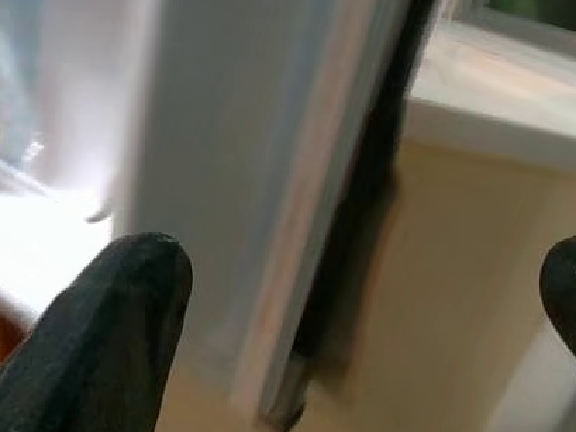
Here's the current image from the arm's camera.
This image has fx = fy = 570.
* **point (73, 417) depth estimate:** 6.1 cm
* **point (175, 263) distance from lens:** 9.4 cm
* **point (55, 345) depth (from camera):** 6.6 cm
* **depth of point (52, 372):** 6.3 cm
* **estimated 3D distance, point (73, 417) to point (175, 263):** 3.6 cm
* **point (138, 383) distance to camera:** 7.8 cm
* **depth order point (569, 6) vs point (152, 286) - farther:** point (569, 6)
